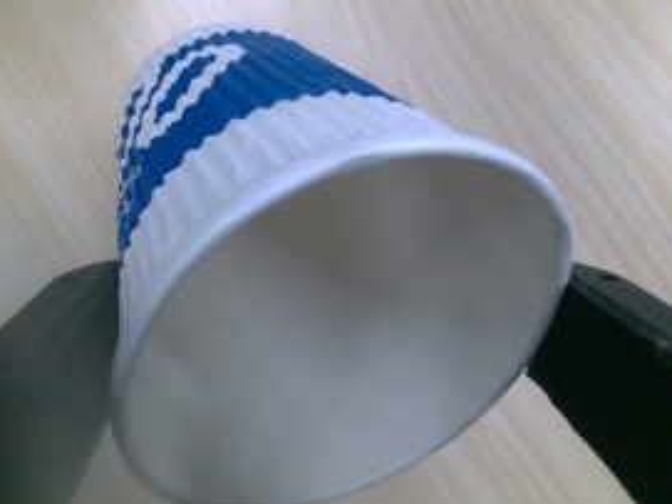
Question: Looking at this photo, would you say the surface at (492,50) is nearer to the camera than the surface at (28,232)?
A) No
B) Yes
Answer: A) No

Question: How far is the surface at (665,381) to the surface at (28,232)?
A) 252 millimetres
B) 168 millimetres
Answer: B) 168 millimetres

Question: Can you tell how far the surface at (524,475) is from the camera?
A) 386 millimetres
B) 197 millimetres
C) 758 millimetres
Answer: B) 197 millimetres

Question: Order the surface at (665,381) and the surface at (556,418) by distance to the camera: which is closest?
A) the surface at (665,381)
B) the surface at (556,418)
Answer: A) the surface at (665,381)

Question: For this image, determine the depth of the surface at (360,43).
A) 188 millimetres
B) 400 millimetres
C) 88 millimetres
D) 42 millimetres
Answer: A) 188 millimetres

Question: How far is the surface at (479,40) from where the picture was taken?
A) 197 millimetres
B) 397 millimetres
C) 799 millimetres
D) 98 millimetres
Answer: A) 197 millimetres

